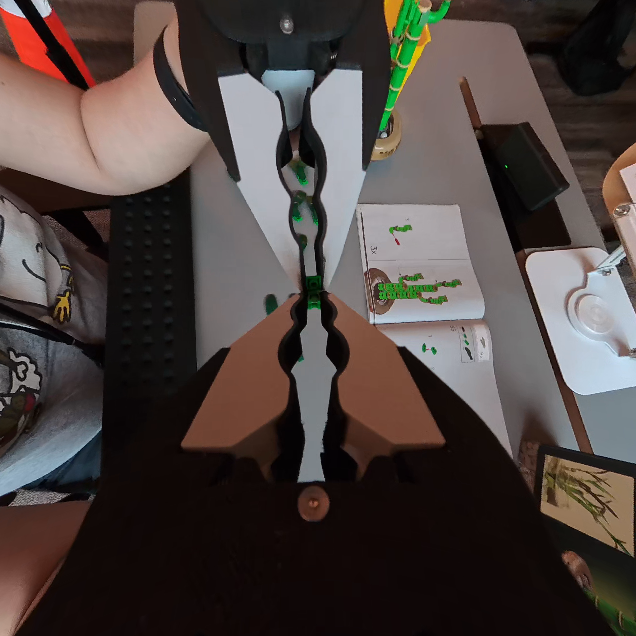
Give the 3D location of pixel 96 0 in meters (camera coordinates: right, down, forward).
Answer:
(-1.111, -1.597, 1.341)

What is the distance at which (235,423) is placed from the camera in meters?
0.069

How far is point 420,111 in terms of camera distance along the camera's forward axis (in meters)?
0.486

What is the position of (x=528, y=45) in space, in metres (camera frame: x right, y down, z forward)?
(1.299, -1.677, 1.644)

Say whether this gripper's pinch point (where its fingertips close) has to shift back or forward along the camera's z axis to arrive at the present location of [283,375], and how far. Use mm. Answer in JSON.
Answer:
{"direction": "back", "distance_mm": 70}

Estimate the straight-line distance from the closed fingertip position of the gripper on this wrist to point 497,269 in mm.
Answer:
400

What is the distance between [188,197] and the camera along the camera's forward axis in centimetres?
38.2

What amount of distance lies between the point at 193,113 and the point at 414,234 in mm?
329

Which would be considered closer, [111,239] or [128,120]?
[128,120]

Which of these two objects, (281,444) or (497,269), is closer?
(281,444)

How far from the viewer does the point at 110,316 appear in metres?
0.318

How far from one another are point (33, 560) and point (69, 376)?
18.3 cm

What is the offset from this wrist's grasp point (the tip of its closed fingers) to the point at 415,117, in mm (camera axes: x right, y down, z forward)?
(178, -348, 328)

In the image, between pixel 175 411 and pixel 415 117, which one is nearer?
pixel 175 411

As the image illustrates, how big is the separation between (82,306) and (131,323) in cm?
7.9

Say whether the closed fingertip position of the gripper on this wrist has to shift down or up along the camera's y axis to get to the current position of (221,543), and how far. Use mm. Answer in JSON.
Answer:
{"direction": "down", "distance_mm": 51}

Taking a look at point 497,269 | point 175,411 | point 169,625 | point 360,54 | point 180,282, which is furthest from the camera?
point 497,269

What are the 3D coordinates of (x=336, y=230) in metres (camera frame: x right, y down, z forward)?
(0.009, -0.045, 0.139)

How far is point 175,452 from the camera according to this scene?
6.3cm

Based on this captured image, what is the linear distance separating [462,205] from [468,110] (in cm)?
21.5

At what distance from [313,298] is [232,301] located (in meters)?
0.240

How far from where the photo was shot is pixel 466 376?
1.230ft

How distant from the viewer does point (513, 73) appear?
54.1cm

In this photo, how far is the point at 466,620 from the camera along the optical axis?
3.8cm

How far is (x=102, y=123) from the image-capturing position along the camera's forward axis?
250mm

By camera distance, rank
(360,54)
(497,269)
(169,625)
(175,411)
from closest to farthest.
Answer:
(169,625) < (175,411) < (360,54) < (497,269)

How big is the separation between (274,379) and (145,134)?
0.292m
